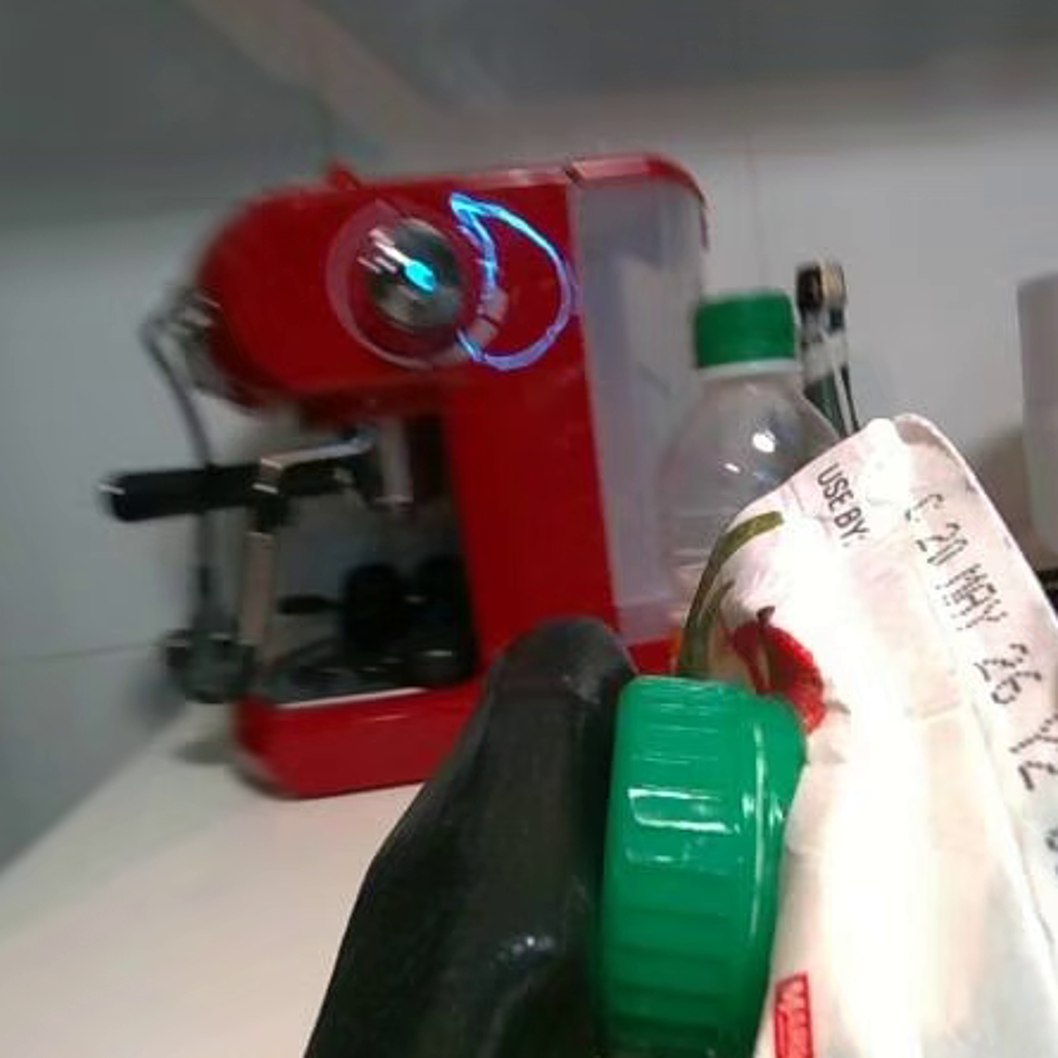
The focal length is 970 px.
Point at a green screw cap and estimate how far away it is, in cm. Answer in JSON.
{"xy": [707, 752], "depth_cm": 6.7}
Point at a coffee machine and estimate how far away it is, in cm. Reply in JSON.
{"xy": [474, 336], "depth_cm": 41.5}
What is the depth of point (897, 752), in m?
0.066
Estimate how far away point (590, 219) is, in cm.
43.0
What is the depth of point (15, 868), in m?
0.395
